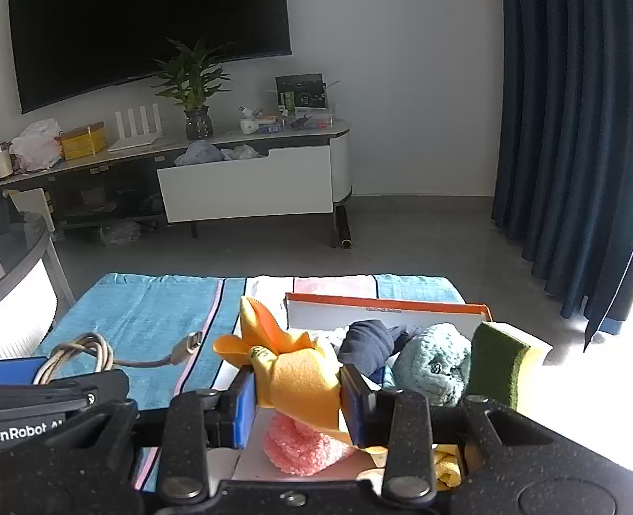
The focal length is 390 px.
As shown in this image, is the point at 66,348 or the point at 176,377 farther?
the point at 176,377

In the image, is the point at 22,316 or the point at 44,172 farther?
the point at 44,172

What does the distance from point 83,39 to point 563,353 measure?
2055mm

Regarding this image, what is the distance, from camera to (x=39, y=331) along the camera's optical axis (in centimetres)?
65.7

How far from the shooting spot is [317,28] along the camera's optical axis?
133.2 centimetres

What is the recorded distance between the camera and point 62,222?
141.0 cm

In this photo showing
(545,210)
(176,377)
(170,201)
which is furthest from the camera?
(170,201)

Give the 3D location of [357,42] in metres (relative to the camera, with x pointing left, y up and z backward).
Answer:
(-0.169, 0.843, -1.353)

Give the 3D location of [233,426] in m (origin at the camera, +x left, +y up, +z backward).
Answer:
(0.021, -0.043, -0.091)

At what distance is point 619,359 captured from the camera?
0.799 meters

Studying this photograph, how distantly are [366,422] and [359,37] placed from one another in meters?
1.547

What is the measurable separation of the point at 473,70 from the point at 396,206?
686 mm

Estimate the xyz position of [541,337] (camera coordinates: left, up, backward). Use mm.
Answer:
(-613, -205, -914)

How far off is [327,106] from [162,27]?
0.739 metres

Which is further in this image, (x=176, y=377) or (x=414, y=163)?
(x=414, y=163)

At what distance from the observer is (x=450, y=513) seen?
0.047m

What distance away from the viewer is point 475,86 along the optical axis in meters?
1.397

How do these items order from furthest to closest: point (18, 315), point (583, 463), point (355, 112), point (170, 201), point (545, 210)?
point (355, 112) > point (170, 201) > point (545, 210) > point (18, 315) > point (583, 463)

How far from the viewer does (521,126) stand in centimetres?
126.0

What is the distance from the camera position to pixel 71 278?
4.380 feet

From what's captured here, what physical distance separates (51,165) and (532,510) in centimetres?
178.0

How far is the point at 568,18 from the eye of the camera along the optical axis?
769 millimetres

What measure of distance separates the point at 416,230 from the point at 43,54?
1.835m
